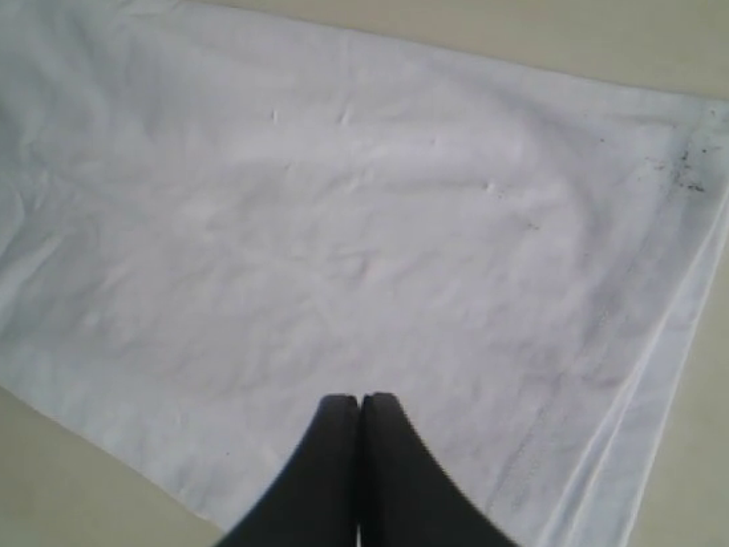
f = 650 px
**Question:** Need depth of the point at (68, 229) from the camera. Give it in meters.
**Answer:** 0.348 m.

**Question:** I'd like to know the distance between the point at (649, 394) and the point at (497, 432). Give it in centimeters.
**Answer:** 5.8 cm.

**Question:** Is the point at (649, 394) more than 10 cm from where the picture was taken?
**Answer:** Yes.

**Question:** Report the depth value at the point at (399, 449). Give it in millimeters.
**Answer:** 95 mm.

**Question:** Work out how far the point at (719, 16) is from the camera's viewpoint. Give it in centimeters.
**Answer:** 28.1 cm.

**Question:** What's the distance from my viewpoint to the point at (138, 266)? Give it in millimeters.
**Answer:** 331 mm.

